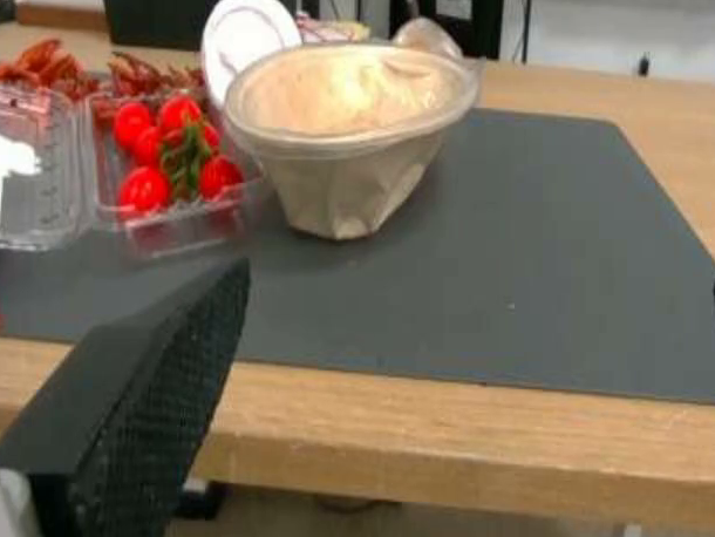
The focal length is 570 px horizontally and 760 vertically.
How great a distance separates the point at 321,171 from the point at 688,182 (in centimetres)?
31.5

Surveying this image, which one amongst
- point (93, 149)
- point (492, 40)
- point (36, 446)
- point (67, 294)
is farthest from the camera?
point (492, 40)

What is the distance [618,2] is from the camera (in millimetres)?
2583

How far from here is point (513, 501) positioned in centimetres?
21.7

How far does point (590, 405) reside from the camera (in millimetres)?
237

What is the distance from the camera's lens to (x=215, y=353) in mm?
104

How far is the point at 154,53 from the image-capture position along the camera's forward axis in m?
0.744

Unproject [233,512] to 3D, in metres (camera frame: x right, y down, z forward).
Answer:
(-0.245, 0.368, 1.193)

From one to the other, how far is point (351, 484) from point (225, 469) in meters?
0.051

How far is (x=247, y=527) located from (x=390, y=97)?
90.5cm

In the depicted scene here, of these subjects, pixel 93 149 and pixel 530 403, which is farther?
pixel 93 149

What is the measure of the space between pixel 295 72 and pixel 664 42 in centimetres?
279.1

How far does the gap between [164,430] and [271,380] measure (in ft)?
0.552

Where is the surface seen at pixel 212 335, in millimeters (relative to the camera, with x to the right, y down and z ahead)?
(-25, 9, 103)

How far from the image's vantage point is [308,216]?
0.342 m

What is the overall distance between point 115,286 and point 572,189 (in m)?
0.314

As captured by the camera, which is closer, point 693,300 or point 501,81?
point 693,300

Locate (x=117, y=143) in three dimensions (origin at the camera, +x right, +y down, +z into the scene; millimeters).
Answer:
(-178, -71, 450)

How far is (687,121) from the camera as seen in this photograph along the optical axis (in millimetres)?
576

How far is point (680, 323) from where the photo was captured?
0.281m

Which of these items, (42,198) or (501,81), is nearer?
(42,198)

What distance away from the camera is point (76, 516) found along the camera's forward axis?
2.76 inches

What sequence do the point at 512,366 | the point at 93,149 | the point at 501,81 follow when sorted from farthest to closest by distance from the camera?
the point at 501,81, the point at 93,149, the point at 512,366
